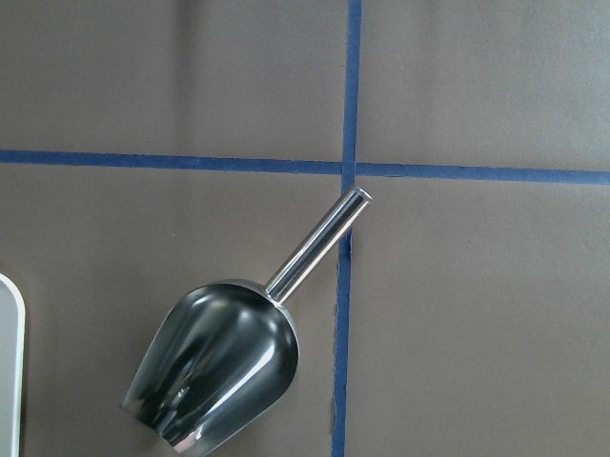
camera to the spot at pixel [14, 232] distance pls
(Unit: mm) 347
Guess how far the metal scoop at pixel [224, 367] is from the lens. (Unit: mm) 312
Would the spot at pixel [259, 89] be more than 150mm from the camera in this shot? yes
